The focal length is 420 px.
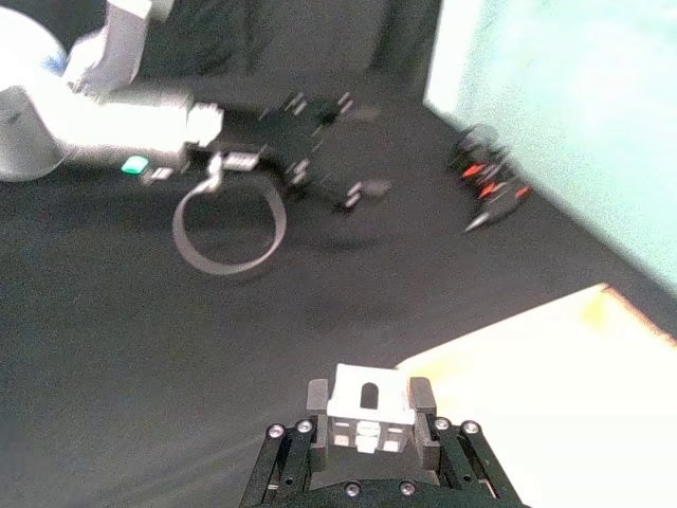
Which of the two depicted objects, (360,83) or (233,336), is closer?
(233,336)

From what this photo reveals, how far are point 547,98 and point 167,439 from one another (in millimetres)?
857

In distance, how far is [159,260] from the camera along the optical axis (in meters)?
0.36

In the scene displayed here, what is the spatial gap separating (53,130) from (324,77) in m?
0.52

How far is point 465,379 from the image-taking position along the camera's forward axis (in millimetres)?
307

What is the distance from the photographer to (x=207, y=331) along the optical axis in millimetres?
314

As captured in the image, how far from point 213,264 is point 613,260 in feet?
1.33

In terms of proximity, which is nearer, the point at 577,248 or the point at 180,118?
the point at 180,118

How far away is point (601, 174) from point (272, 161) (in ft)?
2.22

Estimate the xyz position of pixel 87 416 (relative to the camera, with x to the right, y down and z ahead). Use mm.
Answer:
(-156, 101, 258)

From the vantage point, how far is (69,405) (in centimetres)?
26.1

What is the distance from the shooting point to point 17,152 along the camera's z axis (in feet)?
0.91

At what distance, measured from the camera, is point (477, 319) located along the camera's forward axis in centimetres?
35.8

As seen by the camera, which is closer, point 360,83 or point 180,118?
point 180,118

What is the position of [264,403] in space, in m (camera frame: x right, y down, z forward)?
(-0.049, 0.100, 0.278)

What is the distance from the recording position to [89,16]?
651 millimetres

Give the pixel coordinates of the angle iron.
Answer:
[367, 404]

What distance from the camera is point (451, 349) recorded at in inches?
11.09
